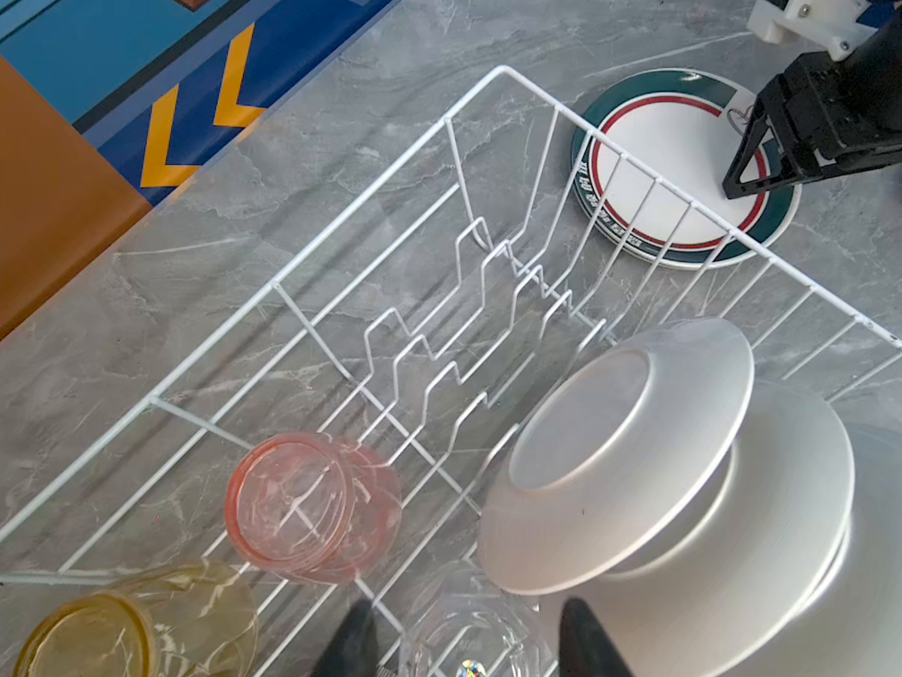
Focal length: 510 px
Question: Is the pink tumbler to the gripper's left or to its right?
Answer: Left

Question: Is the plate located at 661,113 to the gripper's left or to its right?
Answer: Right

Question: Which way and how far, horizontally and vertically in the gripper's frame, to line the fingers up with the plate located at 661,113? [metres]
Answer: Right by 0.172 m, up by 0.054 m

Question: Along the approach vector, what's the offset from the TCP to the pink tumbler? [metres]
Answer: 0.133 m

